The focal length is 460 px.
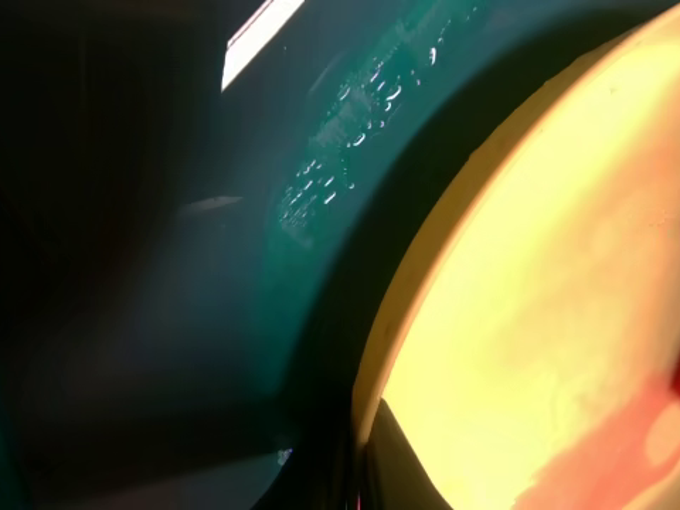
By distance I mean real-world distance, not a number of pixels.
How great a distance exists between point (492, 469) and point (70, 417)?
97mm

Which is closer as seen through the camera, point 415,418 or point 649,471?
point 415,418

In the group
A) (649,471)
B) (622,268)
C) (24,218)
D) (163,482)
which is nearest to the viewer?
(24,218)

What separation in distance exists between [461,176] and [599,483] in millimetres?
115

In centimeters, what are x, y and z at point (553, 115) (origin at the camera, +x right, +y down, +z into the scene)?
(4.2, -2.7, 8.8)

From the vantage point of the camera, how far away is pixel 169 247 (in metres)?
0.071

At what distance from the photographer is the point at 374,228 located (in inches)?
3.30

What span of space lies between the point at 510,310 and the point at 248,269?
60mm

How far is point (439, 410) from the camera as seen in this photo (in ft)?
0.338

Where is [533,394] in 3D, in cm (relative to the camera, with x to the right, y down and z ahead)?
(4.9, 3.5, 11.4)

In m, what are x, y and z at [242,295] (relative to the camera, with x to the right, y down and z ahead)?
(-0.016, 0.007, 0.078)

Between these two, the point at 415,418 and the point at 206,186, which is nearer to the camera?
the point at 206,186

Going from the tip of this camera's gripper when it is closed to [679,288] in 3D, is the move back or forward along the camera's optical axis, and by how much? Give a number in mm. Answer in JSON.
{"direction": "forward", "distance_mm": 29}

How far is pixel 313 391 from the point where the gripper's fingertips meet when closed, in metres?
0.011

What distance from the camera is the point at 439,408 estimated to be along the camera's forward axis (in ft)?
0.338

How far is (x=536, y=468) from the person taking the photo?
0.405ft

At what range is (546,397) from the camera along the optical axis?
0.381 feet

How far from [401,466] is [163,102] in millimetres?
61

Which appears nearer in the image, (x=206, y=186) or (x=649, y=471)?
(x=206, y=186)

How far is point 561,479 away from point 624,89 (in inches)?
4.17

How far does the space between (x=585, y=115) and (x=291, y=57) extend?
0.063 metres

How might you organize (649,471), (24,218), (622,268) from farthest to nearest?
(649,471) → (622,268) → (24,218)

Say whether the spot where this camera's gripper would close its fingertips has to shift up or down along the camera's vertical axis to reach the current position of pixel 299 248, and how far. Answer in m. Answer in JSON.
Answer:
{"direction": "up", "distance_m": 0.035}

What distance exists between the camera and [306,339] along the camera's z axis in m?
0.086

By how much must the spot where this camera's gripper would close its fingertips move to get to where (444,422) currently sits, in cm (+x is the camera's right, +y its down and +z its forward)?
(2.2, 0.5, 1.0)

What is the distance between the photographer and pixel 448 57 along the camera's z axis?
0.259ft

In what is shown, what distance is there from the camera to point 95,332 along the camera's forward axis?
0.070 m
